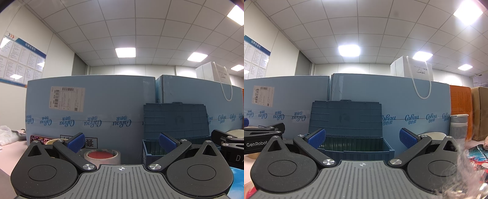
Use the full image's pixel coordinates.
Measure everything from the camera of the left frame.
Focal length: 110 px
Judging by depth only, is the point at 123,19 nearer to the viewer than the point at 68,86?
No
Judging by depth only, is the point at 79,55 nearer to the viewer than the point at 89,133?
No
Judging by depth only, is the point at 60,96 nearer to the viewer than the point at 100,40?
Yes
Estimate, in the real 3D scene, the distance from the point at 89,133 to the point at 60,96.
About 14.7 cm
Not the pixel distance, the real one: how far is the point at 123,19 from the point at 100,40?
About 92.7 cm
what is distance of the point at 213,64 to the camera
About 32.5 cm
